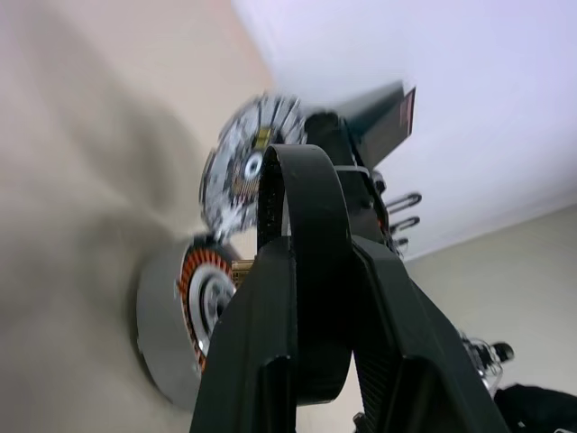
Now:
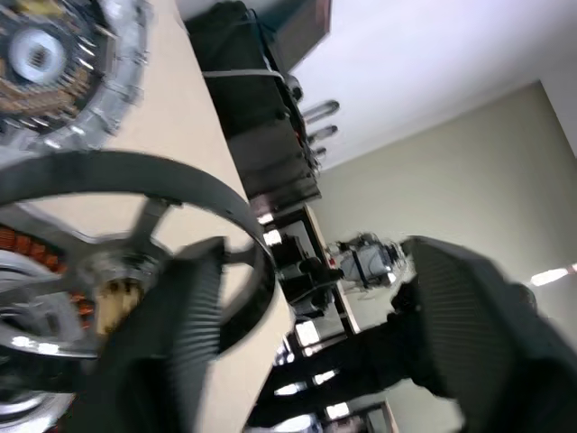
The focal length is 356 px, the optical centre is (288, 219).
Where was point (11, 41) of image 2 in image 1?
[247, 159]
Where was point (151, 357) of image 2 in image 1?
on the gripper
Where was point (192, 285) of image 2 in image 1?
on the gripper
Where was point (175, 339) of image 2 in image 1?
on the gripper
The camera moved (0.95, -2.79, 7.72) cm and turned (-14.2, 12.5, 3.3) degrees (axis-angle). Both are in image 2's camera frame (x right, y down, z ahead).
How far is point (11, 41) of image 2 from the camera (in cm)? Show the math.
Match in image 1: (247, 159)
Lens distortion: small
With the camera's turn undone = (247, 159) rotated by (14.2, -12.5, -3.3) degrees = (151, 61)
Parallax in x = 151 - 11 = 140 px
Pixels from centre = 151 - 288 = -137 px
Depth = (focal length * move right - pixels from centre * move ahead) / parallax = (356 * 0.95 - (-137) * 7.72) / 140 = (338.2 - (-1057.64)) / 140 = 1395.84 / 140 = 10.0 cm
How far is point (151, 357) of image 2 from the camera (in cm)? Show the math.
Match in image 1: it moves with the camera, so can't triangulate
Depth ≈ 6.2 cm
